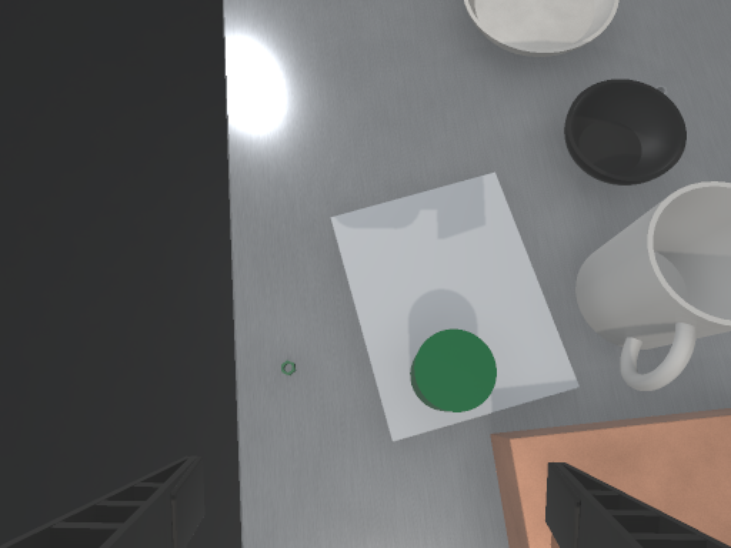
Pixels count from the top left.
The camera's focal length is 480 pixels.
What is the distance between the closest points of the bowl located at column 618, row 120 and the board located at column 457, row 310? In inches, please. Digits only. 2
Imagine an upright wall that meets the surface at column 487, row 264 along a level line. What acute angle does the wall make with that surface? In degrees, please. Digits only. 90
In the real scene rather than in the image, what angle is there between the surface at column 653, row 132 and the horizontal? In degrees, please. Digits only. 48
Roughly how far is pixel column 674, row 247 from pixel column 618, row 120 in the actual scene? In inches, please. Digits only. 5
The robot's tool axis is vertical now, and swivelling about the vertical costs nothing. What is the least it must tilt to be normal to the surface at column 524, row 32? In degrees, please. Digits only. 0
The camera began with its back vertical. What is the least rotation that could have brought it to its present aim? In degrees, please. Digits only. 74
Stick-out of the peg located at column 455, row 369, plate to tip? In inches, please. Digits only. 2
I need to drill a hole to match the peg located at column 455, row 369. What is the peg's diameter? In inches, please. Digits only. 2
